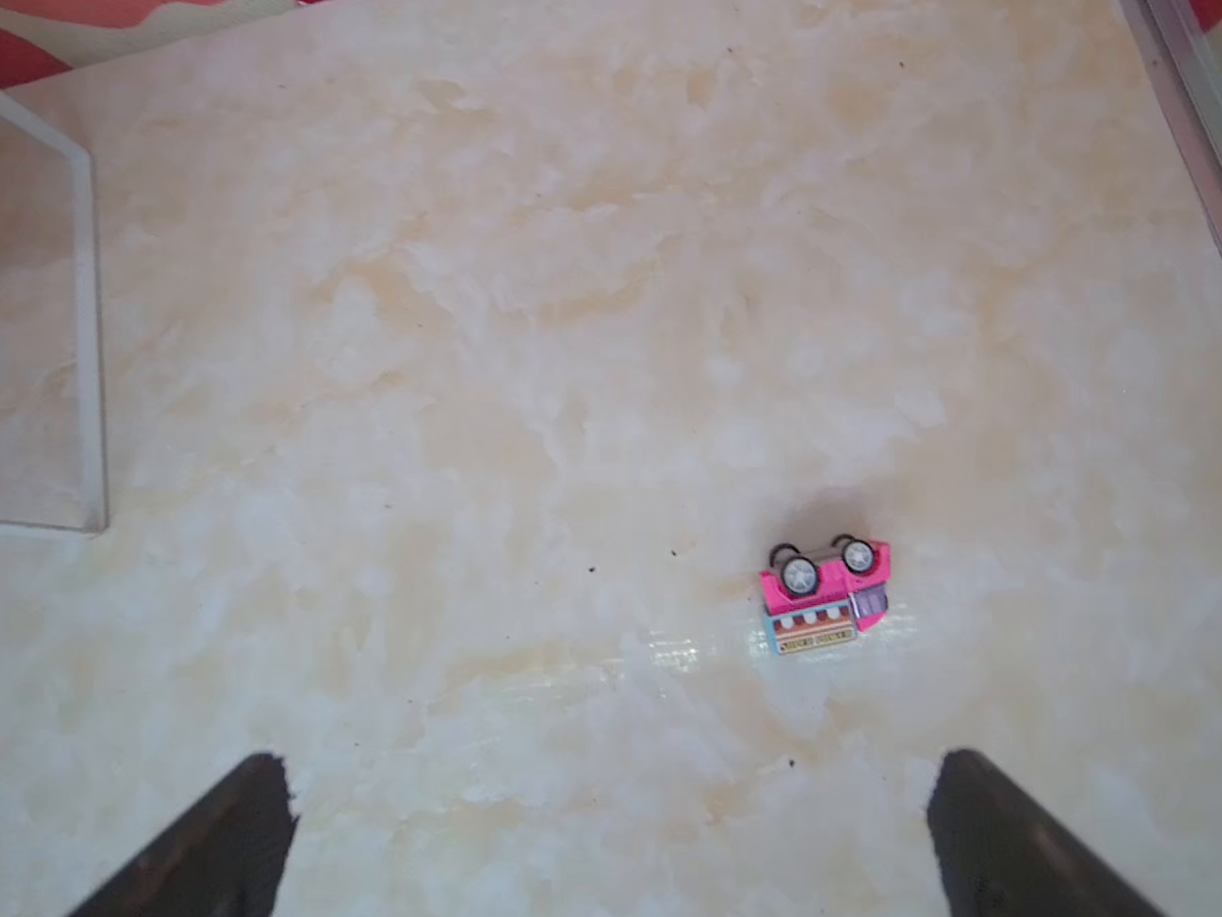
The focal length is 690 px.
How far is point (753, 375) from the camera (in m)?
0.295
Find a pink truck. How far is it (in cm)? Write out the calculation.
Pixel: (820, 594)
Edge pixels: (765, 602), (887, 578)
Size in pixels = √((887 - 765)² + (602 - 578)²) = 124 px
Real size ≈ 4.3 cm
Depth = focal length · real size / size in pixels = 690 · 4.3 / 124 = 23.9 cm
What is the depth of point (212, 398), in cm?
33.5
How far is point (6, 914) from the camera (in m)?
0.288
